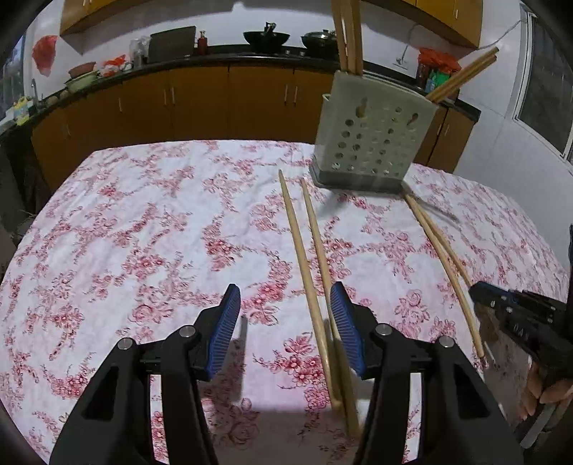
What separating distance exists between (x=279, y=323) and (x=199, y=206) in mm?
144

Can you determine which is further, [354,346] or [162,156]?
[162,156]

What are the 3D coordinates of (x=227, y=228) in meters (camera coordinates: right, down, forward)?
(-0.054, -0.004, 0.200)

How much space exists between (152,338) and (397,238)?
244 mm

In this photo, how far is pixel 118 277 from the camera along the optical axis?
145 millimetres

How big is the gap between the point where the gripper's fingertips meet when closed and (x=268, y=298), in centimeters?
3.2

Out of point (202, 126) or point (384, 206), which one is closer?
point (384, 206)

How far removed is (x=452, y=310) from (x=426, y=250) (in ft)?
0.25

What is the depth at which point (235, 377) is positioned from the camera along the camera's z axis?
113 millimetres

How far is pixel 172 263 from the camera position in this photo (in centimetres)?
16.5

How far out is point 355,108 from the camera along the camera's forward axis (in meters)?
0.19

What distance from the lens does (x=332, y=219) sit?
0.740ft

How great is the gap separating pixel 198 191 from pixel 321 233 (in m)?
0.14

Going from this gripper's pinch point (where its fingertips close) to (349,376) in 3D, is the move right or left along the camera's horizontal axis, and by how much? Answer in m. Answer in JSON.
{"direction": "right", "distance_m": 0.042}

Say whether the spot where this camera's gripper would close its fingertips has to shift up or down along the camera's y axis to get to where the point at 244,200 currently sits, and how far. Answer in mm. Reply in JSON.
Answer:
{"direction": "up", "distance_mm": 69}

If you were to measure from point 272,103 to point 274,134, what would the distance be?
0.21 m

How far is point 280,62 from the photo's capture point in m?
0.97

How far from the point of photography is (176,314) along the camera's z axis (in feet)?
0.45

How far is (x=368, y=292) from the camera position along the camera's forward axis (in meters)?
0.17

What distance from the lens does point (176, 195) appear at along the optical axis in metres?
0.23

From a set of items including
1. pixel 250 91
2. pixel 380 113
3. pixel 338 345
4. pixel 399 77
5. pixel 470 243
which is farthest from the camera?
pixel 399 77

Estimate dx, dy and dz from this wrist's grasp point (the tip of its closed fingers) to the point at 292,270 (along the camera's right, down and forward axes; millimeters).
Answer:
(5, -4, 46)

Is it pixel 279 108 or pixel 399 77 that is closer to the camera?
pixel 279 108

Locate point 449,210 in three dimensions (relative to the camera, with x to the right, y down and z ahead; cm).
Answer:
(25.9, -3.5, 28.0)

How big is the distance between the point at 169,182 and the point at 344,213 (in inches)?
8.27

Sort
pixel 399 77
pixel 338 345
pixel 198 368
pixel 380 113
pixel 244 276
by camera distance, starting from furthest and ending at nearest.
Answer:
pixel 399 77 → pixel 380 113 → pixel 244 276 → pixel 338 345 → pixel 198 368

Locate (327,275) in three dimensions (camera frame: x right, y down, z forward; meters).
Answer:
(0.033, 0.034, 0.172)
